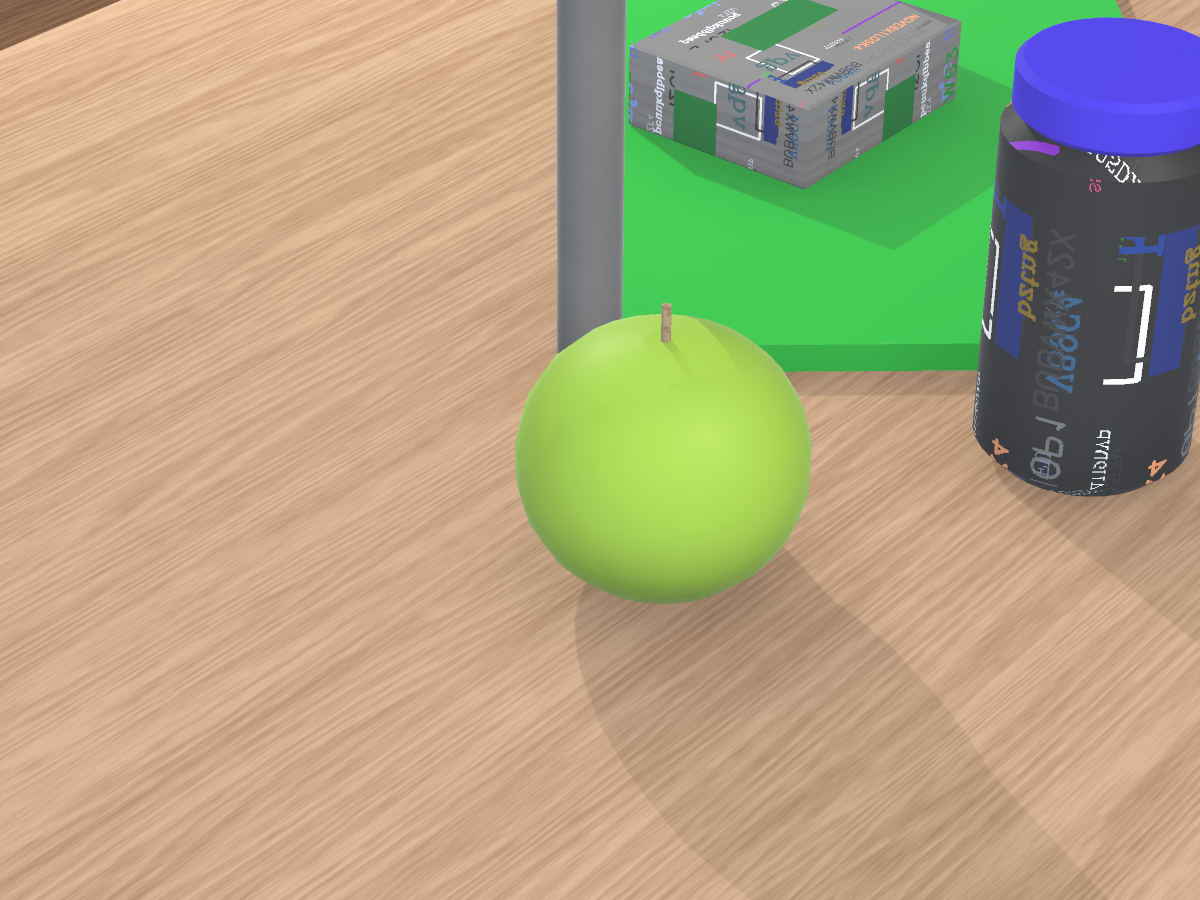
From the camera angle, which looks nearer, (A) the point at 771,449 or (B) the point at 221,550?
(A) the point at 771,449

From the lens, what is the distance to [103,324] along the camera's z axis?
2.837ft

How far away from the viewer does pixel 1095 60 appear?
74.5 cm

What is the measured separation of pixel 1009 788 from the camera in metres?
0.69

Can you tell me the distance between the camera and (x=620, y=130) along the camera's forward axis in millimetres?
795

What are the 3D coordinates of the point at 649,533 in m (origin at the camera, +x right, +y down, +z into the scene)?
(0.012, 0.021, 0.708)

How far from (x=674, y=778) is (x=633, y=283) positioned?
0.22 meters

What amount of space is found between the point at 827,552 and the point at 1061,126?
12.8cm

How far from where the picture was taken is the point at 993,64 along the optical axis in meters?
1.00

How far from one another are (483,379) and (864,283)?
122 mm

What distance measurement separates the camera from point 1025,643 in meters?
0.73

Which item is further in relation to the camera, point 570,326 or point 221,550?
point 570,326

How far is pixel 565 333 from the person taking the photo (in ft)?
2.72

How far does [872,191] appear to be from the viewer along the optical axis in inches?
36.22

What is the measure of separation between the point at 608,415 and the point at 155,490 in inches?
5.91

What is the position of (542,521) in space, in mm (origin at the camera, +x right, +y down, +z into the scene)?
(-14, 18, 725)

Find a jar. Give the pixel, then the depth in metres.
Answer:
(1094, 260), 0.744 metres

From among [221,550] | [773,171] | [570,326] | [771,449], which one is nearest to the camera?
[771,449]
